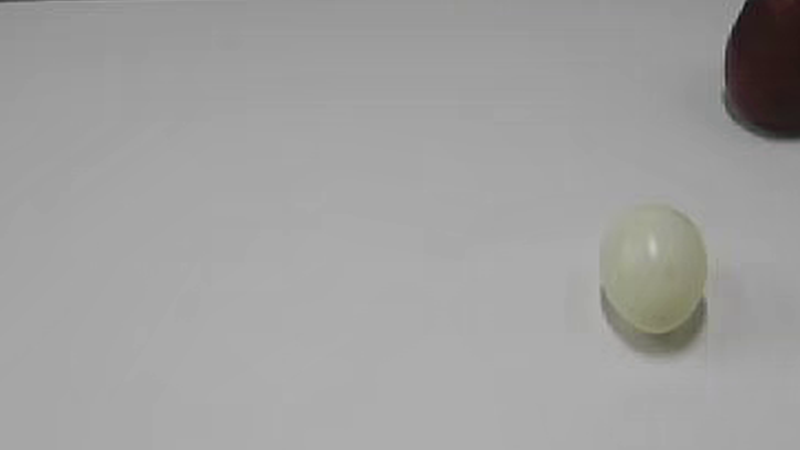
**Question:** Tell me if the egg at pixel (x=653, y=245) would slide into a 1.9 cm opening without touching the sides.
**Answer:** No

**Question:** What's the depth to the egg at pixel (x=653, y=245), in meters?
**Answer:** 0.445

